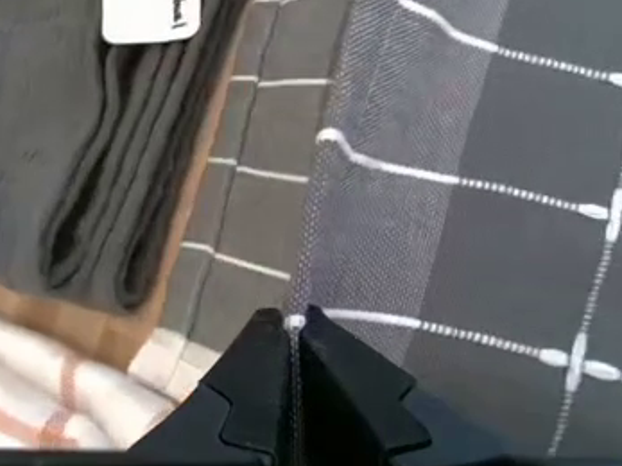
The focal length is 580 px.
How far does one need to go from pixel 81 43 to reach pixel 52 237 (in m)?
0.079

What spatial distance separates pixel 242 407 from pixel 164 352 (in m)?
0.130

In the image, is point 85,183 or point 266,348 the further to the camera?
point 85,183

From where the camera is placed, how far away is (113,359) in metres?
0.198

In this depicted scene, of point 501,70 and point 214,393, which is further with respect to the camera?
point 501,70

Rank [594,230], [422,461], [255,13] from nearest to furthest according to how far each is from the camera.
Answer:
[422,461], [594,230], [255,13]

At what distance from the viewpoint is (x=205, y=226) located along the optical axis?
0.198m

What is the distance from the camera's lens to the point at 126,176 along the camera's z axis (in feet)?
0.622

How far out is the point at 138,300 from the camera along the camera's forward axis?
0.626ft

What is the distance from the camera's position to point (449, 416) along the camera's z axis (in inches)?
2.68

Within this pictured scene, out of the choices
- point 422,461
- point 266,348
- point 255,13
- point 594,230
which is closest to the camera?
point 422,461

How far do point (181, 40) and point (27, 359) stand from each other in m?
0.126

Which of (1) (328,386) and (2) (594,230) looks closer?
(1) (328,386)

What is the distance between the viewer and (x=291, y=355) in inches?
3.43

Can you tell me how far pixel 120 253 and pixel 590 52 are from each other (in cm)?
15.1

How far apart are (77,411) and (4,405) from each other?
30 millimetres

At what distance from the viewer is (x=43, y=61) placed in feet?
0.720

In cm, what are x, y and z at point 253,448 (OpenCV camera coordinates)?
(-0.6, 2.2, 5.8)

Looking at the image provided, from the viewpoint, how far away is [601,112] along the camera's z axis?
0.172m

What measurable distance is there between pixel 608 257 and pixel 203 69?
13.6 cm

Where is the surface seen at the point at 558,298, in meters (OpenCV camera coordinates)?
(0.062, 0.017, 0.159)

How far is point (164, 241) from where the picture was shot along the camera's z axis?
20.1 cm

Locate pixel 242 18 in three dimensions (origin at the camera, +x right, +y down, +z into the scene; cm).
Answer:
(-2.5, -7.9, 21.2)
